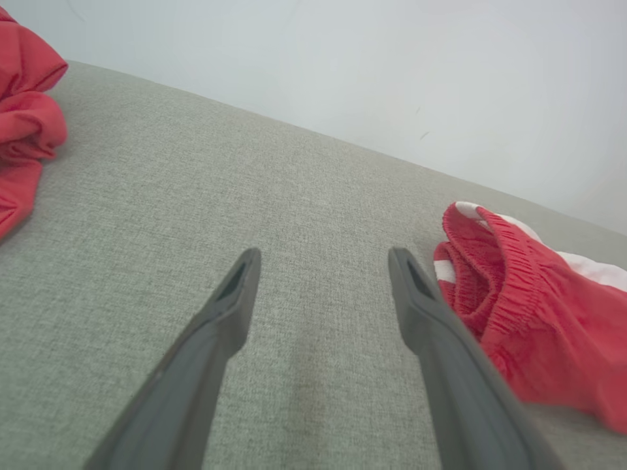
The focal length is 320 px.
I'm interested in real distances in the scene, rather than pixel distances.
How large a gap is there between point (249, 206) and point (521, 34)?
555 millimetres

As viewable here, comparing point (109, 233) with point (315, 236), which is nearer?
point (109, 233)

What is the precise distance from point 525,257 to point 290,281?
0.138m

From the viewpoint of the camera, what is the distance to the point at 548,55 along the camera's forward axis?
507 millimetres

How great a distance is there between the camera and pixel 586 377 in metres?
0.152

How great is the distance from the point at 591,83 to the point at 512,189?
22.2 centimetres

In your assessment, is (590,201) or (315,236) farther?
(590,201)

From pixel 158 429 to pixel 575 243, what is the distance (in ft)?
1.530

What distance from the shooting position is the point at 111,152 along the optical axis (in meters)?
0.225

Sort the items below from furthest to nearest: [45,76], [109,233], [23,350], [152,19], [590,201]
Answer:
[590,201], [152,19], [45,76], [109,233], [23,350]

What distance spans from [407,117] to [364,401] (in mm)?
532

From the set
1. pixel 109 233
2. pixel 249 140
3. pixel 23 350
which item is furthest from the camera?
pixel 249 140

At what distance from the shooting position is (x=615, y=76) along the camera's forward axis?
0.521m

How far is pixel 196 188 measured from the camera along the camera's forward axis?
221 mm

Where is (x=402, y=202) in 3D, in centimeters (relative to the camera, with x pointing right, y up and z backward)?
(8.5, 3.1, -29.7)

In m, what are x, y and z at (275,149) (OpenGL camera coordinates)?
(-0.036, 0.082, -0.307)

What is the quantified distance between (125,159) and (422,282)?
22.1 cm

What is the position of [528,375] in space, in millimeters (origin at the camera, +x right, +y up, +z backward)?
(122, -80, -168)

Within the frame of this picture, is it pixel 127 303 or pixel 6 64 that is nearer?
pixel 127 303

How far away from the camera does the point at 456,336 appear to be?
0.071m

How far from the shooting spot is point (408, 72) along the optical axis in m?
0.526

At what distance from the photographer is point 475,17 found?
48.0cm

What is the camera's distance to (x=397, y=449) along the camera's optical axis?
0.449 ft
